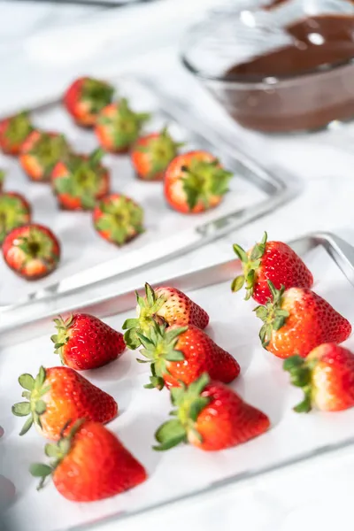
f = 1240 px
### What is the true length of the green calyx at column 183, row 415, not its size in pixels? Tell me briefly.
Roughly 3.7 centimetres at its longest.

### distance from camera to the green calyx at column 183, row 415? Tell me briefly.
52.6 centimetres from the camera.

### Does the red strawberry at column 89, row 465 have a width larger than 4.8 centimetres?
no

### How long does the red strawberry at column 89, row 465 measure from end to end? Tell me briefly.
4.8 centimetres end to end.

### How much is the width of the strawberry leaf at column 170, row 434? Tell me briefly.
About 1.0 centimetres, judging by the image.

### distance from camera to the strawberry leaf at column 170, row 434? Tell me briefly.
Depth: 53.1 centimetres.

